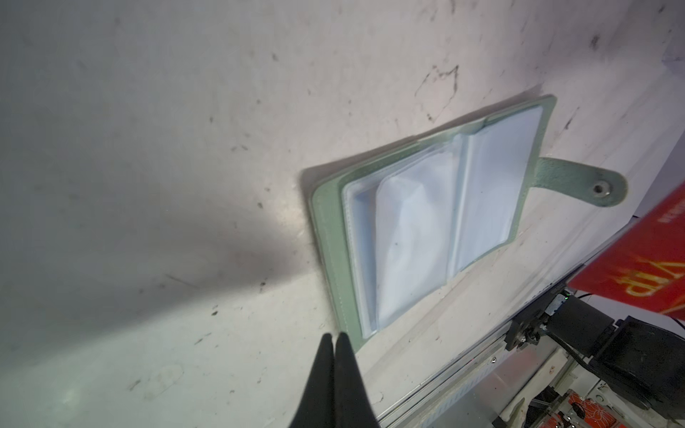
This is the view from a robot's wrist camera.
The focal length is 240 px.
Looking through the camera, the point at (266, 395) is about 13.5 cm away.
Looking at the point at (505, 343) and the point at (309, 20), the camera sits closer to the point at (309, 20).
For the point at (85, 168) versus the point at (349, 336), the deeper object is the point at (349, 336).
